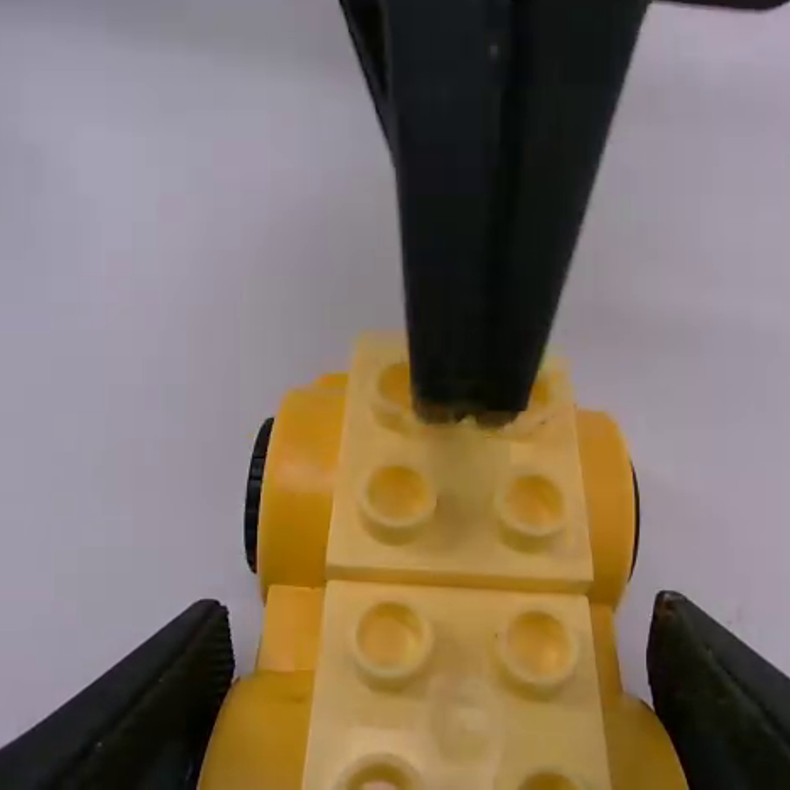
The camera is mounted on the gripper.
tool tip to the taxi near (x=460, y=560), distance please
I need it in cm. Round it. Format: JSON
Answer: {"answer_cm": 2}
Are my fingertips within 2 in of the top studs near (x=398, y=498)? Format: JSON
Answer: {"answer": true}
